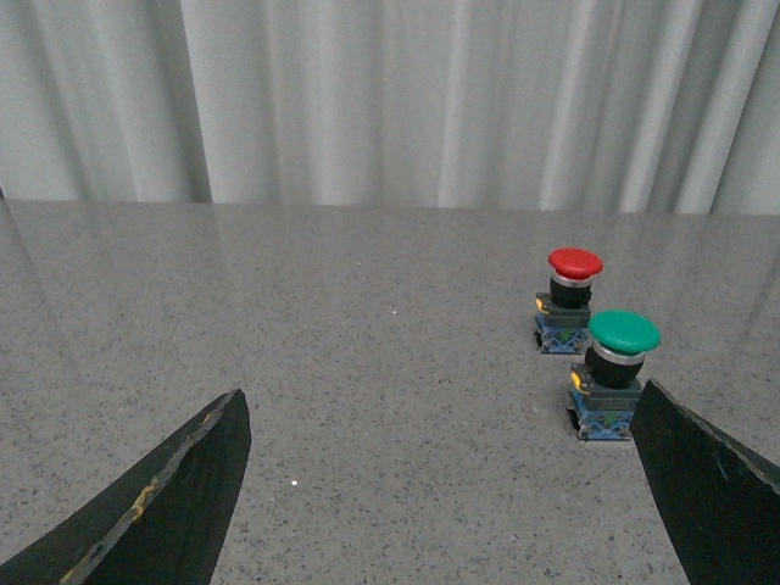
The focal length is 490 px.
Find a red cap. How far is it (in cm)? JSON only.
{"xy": [573, 262], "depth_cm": 34.6}
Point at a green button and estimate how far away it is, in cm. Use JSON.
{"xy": [624, 332], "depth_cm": 26.6}
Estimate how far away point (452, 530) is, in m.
0.242
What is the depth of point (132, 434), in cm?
30.0
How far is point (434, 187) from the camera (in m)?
0.664
